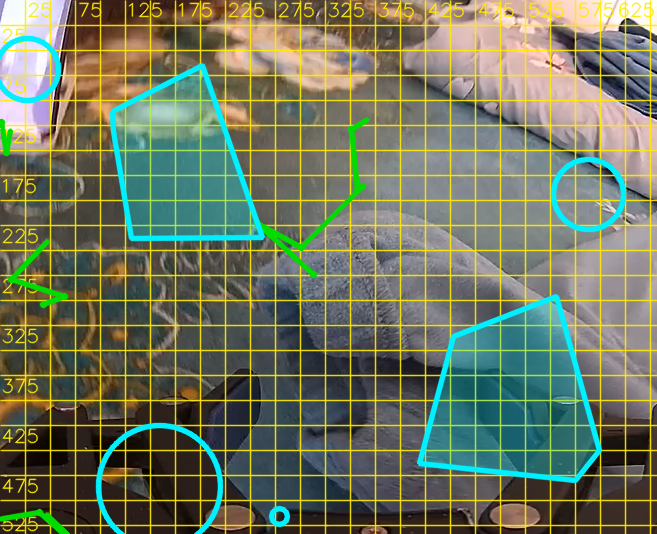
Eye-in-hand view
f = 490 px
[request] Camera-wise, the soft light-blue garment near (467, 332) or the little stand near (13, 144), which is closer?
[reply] the soft light-blue garment
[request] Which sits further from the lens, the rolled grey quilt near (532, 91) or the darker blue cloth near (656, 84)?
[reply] the darker blue cloth
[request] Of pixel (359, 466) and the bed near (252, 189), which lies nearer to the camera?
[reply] pixel (359, 466)
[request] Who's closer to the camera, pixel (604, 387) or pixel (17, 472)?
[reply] pixel (17, 472)
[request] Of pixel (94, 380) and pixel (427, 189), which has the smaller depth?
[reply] pixel (94, 380)
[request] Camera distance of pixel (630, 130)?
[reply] around 45.0 centimeters
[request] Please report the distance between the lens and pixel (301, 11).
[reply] around 62.9 centimeters
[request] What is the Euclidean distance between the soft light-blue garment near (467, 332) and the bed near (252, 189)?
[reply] around 19.6 centimeters
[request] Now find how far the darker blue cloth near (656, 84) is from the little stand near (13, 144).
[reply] around 73.5 centimeters
